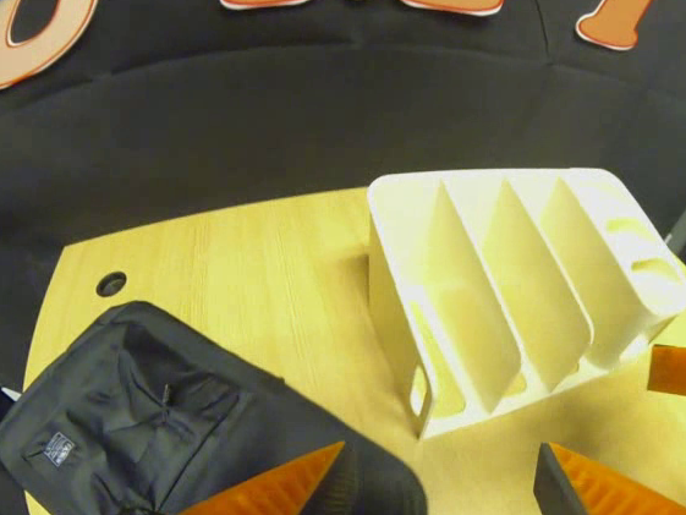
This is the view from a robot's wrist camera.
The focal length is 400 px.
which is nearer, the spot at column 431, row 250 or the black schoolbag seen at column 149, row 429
The black schoolbag seen at column 149, row 429, it seems.
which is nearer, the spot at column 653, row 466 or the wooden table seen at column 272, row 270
The spot at column 653, row 466, it seems.
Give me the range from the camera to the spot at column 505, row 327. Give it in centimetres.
30.9 cm from the camera.
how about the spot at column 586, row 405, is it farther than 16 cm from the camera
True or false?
True
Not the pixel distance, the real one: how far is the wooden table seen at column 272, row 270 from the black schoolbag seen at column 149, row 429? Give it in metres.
Roughly 0.302 m.
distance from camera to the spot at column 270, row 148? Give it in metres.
Close to 0.584 m.
